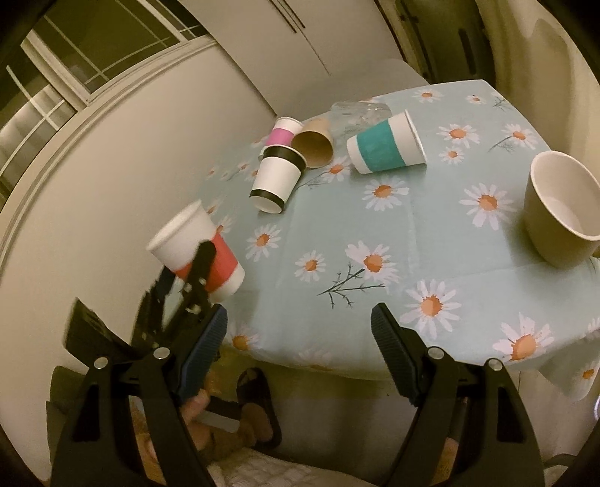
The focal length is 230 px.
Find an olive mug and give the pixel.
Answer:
(563, 220)

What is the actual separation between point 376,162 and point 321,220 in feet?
0.346

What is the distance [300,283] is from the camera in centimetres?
26.6

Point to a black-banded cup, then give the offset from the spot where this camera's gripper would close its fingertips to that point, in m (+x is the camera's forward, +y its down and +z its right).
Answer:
(277, 178), offset (0.196, -0.139, -0.030)

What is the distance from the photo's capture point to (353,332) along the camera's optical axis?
203mm

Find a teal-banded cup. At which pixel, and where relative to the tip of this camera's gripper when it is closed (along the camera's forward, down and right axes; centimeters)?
[386,147], offset (10.8, -15.6, 10.4)

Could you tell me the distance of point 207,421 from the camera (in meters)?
0.180

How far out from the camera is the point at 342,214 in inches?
11.30

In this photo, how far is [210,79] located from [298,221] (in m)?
1.306

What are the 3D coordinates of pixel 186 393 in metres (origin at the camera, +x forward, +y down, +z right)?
(0.064, 0.052, -0.040)

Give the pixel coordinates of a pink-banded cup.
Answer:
(283, 133)

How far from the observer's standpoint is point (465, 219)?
0.629 ft

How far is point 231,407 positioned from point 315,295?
0.557 feet

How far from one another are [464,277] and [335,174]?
9.34 inches

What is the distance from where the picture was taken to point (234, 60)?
113.8cm

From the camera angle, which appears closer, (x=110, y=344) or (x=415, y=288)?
(x=110, y=344)

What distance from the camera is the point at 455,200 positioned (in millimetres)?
208

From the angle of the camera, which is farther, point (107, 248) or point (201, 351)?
point (107, 248)

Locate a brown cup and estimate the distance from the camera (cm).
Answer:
[314,144], 33.8 cm

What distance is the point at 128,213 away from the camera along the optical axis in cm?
67.3

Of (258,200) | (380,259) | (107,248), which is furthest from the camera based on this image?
(107,248)

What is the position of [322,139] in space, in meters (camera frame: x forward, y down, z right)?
(0.325, -0.169, 0.039)
